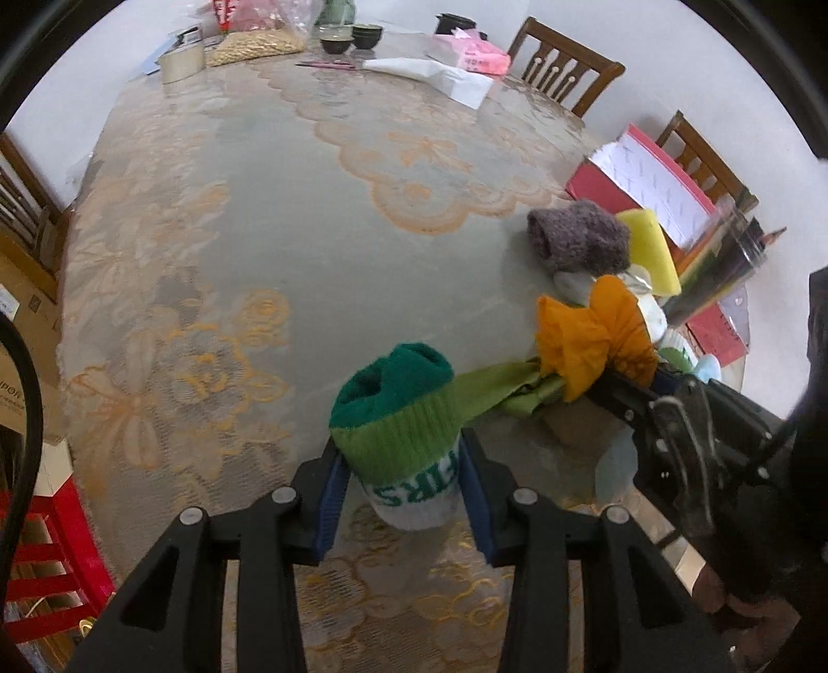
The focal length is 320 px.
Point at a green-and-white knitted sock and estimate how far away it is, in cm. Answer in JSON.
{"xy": [395, 419], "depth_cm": 9.3}
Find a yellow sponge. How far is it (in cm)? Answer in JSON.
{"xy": [648, 246], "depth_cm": 16.4}
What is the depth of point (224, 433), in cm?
13.3
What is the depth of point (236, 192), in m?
0.191
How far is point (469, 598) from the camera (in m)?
0.121
